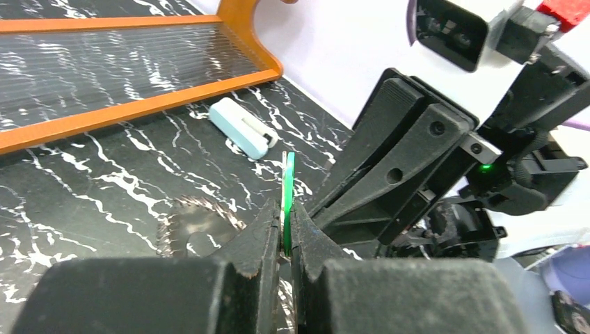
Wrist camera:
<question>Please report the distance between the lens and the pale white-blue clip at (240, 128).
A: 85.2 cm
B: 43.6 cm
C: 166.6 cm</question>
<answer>B</answer>
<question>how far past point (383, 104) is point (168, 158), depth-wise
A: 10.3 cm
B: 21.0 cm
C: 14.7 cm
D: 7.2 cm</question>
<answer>B</answer>
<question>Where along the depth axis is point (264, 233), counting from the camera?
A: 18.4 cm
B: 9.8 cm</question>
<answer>B</answer>
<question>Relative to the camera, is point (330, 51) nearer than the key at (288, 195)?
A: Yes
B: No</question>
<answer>B</answer>
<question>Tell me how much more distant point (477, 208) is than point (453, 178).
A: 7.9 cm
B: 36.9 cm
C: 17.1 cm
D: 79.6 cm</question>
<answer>C</answer>
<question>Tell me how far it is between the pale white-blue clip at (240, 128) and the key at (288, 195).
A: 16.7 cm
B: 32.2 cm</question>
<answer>B</answer>
